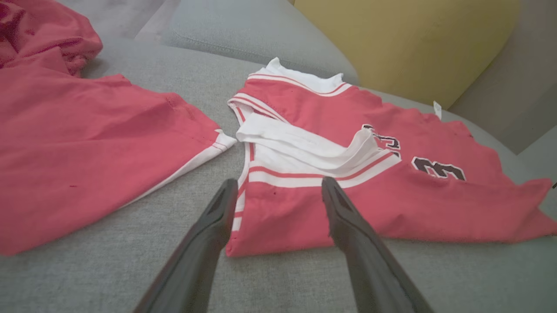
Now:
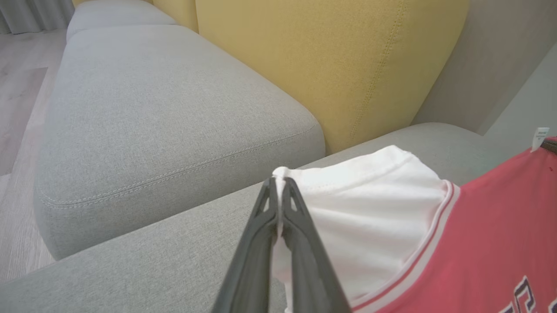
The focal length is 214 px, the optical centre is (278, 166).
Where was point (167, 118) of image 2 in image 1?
[257, 26]
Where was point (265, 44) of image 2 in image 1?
[342, 19]
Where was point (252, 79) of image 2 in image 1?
[322, 37]
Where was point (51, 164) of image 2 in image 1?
[183, 19]
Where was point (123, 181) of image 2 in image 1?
[221, 42]
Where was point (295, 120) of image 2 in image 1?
[342, 66]
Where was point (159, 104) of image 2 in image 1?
[255, 18]
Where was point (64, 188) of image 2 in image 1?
[188, 31]
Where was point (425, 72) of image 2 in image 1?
[460, 67]
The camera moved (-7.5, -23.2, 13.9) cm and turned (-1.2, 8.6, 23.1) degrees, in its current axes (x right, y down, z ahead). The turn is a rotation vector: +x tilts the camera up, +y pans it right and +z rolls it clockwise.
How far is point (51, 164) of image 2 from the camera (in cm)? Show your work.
Same point in image 1: (183, 19)
Lens distortion: too large to triangulate
Depth by eye: about 31.0 cm
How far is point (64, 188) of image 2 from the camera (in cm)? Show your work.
Same point in image 1: (188, 31)
Lens distortion: too large to triangulate
Depth by eye: about 28.7 cm
